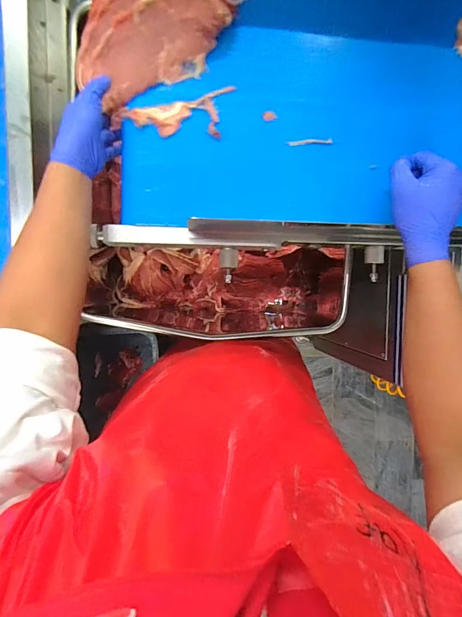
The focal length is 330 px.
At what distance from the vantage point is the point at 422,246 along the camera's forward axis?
1.286ft

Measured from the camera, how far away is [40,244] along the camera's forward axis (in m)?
0.36

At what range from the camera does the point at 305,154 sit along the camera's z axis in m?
0.50

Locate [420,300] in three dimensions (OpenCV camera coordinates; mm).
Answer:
(220, -9, 385)

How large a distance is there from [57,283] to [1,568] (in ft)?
0.89

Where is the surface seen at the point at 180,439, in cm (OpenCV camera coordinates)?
(-3.6, 9.3, 23.4)

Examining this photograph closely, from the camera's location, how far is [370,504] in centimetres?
21.4

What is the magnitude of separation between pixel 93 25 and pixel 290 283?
2.815 feet

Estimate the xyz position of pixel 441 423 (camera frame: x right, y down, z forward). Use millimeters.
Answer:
(214, 117, 336)

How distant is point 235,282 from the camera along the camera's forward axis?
102.7 cm

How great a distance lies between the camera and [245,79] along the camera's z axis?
48.3 cm

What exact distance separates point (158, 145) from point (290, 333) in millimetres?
476

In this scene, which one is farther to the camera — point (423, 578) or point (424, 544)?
point (424, 544)

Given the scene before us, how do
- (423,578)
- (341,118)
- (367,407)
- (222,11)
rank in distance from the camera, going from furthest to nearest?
(367,407)
(341,118)
(222,11)
(423,578)

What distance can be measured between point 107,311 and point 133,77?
74.4cm

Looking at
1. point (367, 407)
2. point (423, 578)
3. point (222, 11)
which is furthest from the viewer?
point (367, 407)

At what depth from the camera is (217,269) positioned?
3.392 feet

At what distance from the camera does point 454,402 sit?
332 mm

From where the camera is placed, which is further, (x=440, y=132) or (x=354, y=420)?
(x=354, y=420)

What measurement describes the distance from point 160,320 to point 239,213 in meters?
0.66

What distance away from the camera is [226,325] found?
108.9 centimetres

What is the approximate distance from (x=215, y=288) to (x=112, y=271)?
0.34 m
